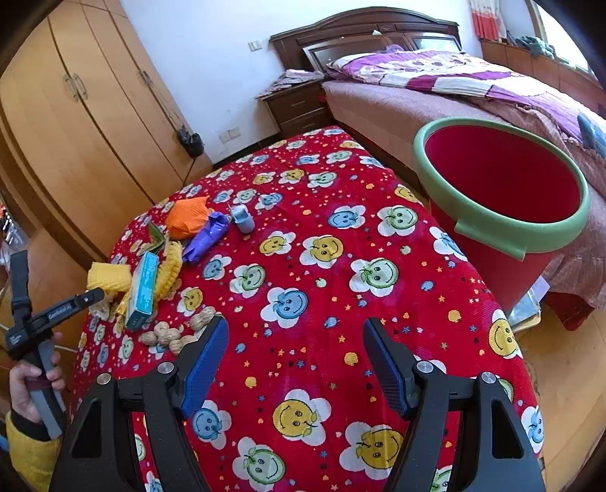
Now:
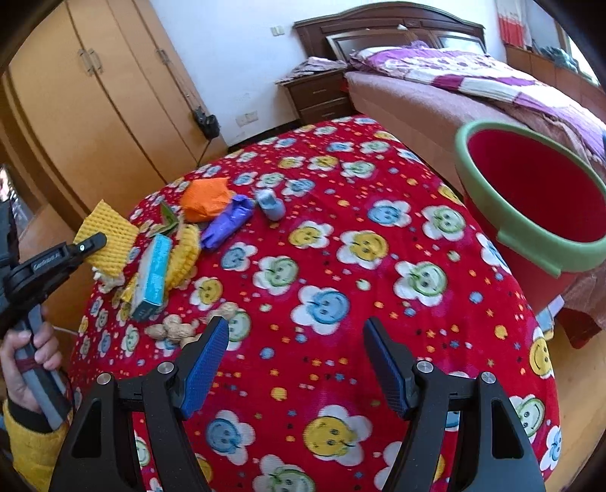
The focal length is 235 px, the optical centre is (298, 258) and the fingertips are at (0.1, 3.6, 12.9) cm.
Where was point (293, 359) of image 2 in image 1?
[261, 351]
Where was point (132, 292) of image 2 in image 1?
[126, 305]
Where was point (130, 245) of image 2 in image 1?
[123, 266]
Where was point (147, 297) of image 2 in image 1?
[138, 307]
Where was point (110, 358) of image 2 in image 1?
[108, 367]
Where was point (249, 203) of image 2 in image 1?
[224, 219]
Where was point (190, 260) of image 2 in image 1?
[174, 272]
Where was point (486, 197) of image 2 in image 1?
[441, 191]
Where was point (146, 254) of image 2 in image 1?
[137, 271]
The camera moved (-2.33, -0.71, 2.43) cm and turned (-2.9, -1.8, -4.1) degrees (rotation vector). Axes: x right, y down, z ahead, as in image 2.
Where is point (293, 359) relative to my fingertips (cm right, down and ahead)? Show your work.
Match in image 1: (261, 351)
Lens distortion: too large to triangulate
Depth ≈ 14.2 cm
Right of the camera ≈ -0.3 cm
Down from the camera ≈ 6.6 cm
Offset = (right, down, depth) - fingertips = (-0.3, 6.6, 14.2) - (0.1, 3.6, 12.9) = (-0.4, 3.0, 1.3) cm
Between the fingers? no
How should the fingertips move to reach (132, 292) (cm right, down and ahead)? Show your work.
Match in image 1: (126, 305)
Lens distortion: too large to triangulate
Depth ≈ 22.7 cm
Right of the camera ≈ -19.9 cm
Down from the camera ≈ 4.0 cm
Offset = (right, down, depth) - fingertips = (-19.9, 4.0, 22.7) - (0.1, 3.6, 12.9) = (-20.0, 0.4, 9.8) cm
Between the fingers? no
